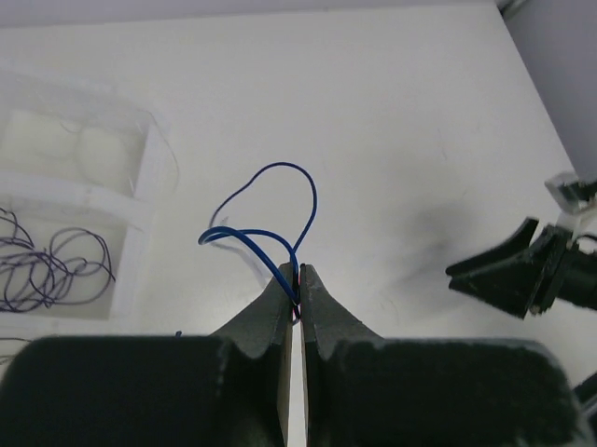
The depth of point (339, 235) is 19.5 inches.
Measured from the camera, the closer of point (281, 219) and point (70, 207) is point (70, 207).
Point (97, 190) sits 13.5 inches from the camera.
Looking at point (434, 282) and point (437, 77), what sits nearer the lens is point (434, 282).
Point (392, 60) appears at a camera distance of 23.8 inches.
